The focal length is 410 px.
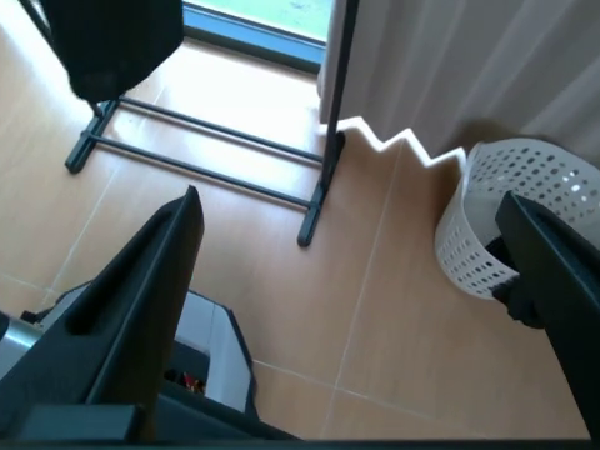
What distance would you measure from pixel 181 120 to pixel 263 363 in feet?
2.67

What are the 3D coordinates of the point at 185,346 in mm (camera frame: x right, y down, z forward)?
(-250, 268, 896)

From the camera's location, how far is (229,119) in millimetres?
1362

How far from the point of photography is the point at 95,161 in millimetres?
1295

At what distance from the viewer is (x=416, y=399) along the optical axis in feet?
3.65

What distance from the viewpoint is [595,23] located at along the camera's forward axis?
77.7 centimetres

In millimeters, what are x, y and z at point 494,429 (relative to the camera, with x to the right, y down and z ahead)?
(548, 577, 1098)

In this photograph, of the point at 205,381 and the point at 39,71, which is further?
the point at 39,71

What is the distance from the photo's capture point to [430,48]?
40.60 inches

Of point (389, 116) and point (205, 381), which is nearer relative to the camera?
point (205, 381)

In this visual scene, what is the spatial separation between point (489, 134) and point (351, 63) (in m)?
0.47

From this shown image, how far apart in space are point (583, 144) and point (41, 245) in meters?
1.54

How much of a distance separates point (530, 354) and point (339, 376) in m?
0.58

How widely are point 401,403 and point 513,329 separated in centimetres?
40.8

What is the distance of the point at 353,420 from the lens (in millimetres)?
1089

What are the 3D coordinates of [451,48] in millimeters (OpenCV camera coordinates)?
(392, -456, 1014)

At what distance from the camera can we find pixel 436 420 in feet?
3.61

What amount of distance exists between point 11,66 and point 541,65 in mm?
1627

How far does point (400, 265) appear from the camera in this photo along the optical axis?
3.999 feet

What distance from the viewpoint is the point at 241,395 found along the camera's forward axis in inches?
33.72
